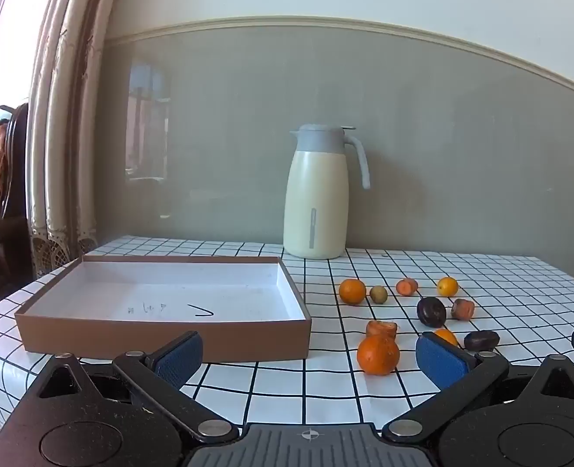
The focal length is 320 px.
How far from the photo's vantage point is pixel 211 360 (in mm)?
299

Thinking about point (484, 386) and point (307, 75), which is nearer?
point (484, 386)

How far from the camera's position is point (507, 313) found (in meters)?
0.409

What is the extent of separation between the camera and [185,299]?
434mm

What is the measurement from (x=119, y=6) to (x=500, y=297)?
1.201 m

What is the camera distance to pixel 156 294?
44.1 centimetres

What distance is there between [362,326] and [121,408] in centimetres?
36.1

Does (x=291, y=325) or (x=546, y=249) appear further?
(x=546, y=249)

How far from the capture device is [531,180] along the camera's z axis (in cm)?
70.8

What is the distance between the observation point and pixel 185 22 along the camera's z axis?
2.284 feet

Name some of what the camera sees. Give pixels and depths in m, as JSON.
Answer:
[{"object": "curtain", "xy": [63, 129], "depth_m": 0.637}, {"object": "cream thermos jug", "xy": [317, 192], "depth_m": 0.626}, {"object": "empty brown box", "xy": [167, 303], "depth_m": 0.415}, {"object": "large orange", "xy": [377, 354], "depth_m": 0.279}]

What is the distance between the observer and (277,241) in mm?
785

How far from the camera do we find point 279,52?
701 mm

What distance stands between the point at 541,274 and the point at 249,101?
0.808 metres

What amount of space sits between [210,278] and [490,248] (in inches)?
28.10

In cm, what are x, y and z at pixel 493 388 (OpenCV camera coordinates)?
(5.7, 4.2, 6.9)

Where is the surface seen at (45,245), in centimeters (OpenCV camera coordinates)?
(-61.7, 1.8, 66.1)

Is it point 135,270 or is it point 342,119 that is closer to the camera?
point 135,270
